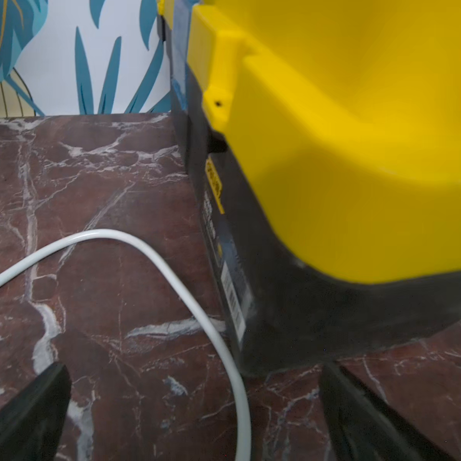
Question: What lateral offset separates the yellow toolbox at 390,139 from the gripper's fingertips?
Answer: Just about 1.3 in to the right.

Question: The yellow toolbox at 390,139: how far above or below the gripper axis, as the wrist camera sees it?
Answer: I'd say 3.2 in up.

